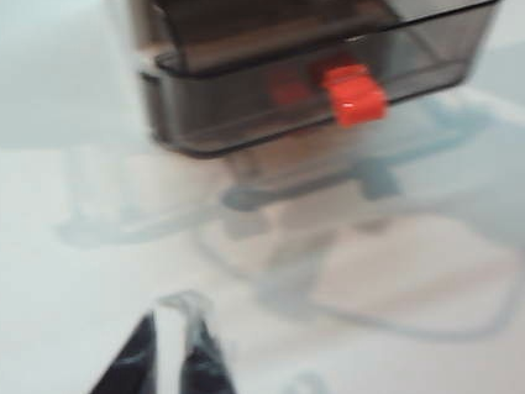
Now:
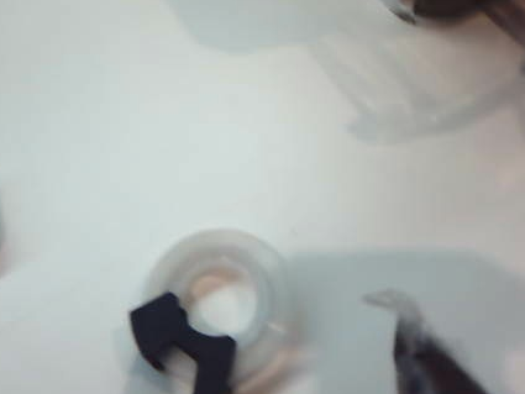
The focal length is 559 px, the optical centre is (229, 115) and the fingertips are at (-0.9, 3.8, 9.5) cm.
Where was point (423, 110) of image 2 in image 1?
[126, 220]
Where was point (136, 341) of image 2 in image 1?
out of view
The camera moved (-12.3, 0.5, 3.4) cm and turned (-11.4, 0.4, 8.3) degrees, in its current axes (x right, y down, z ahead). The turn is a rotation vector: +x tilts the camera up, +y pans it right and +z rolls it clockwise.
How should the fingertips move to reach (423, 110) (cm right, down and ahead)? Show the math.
In image 1: (126, 220)
Lens distortion: small
With the camera's turn undone = (126, 220) rotated by (11.4, -0.4, -8.3) degrees = (132, 122)
Parallax in x = 132 - 423 = -291 px
Pixels from centre = 132 - 229 = -97 px
Depth = (focal length * move right - pixels from centre * move ahead) / parallax = (559 * (-12.3) - (-97) * 3.4) / (-291) = (-6875.7 - (-329.8)) / (-291) = -6545.9 / (-291) = 22.5 cm
Right of the camera = (x - centre x) * depth / focal length = (423 - 229) * 22.5 / 559 = 7.8 cm
Down from the camera = (y - centre y) * depth / focal length = (110 - 115) * 22.5 / 559 = -0.2 cm
Offset = (right, down, depth) - fingertips = (7.8, -0.2, 22.5) - (-0.9, 3.8, 9.5) = (8.7, -4.0, 13.0) cm
Between the fingers? no
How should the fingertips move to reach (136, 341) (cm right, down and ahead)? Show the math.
In image 1: out of view, so can't triangulate
Depth by eye ~ 17.3 cm
Right of the camera = (x - centre x) * depth / focal length = (136 - 229) * 17.3 / 559 = -2.9 cm
Down from the camera = (y - centre y) * depth / focal length = (341 - 115) * 17.3 / 559 = 7.0 cm
Offset = (right, down, depth) - fingertips = (-2.9, 7.0, 17.3) - (-0.9, 3.8, 9.5) = (-2.0, 3.2, 7.8) cm
Between the fingers? no
